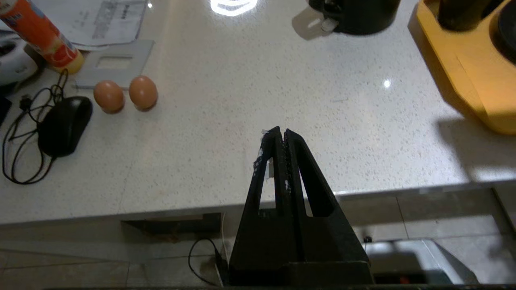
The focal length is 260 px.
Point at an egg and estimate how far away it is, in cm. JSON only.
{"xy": [142, 87], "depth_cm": 43.8}
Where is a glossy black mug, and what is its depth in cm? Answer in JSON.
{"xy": [364, 16], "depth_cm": 44.8}
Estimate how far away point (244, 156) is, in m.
0.393
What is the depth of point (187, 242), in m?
1.211
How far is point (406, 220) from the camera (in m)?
1.080
